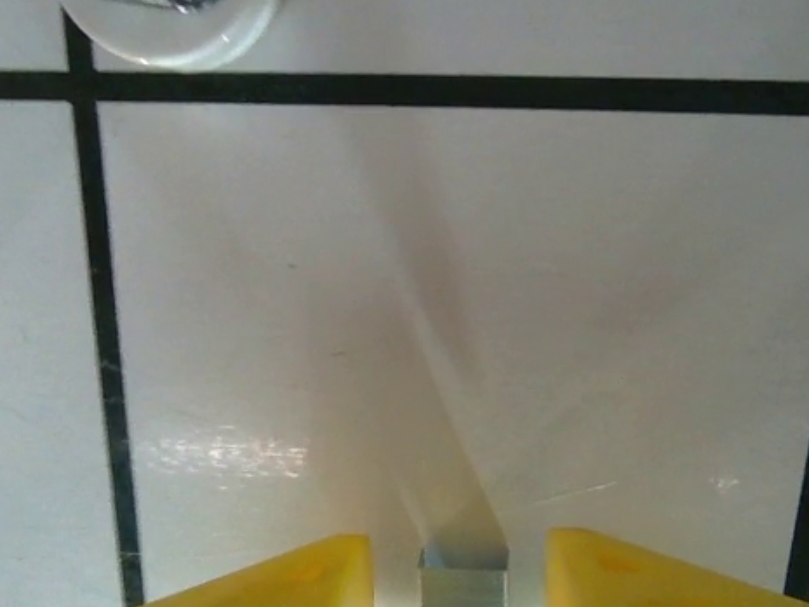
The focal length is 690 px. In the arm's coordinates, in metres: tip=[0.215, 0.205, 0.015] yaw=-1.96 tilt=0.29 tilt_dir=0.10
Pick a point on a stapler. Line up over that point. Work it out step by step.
Stapler: at (227, 14)
Spot straight below the gripper: (463, 540)
Offset right in the image ≈ -0.025 m
Offset up in the image ≈ 0.071 m
Image right, in the arm's axes = (cos(yaw), sin(yaw)) = (cos(-1.96), sin(-1.96)) = (-0.379, -0.925)
Image up, in the arm's axes = (-sin(yaw), cos(yaw)) = (0.925, -0.379)
Move = offset right × image right + offset up × image up = -0.025 × (-0.379, -0.925) + 0.071 × (0.925, -0.379) = (0.075, -0.004) m
Target = tip + move = (0.215, 0.205) + (0.075, -0.004) = (0.290, 0.201) m
Distance to move = √(0.075² + (-0.004)²) = 0.075 m
Lined up before the move (within 0.02 m)? 0.075 ≥ 0.02, so no
